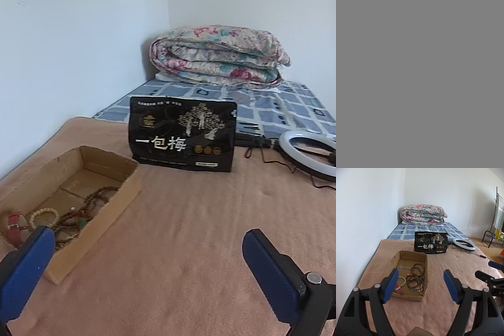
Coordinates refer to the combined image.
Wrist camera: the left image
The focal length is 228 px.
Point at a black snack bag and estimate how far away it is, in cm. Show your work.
Position in the image: (183, 138)
Edge pixels: (127, 130), (235, 137)
Apparent size = sqrt((235 - 127)**2 + (137 - 130)**2) = 108 px
True size ~ 23.6 cm
Distance from the camera = focal length * true size / apparent size = 228 * 23.6 / 108 = 49.8 cm
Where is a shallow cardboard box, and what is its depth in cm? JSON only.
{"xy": [108, 211], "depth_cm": 34.6}
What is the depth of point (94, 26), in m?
0.74
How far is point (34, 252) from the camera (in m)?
0.09
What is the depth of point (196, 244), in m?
0.33
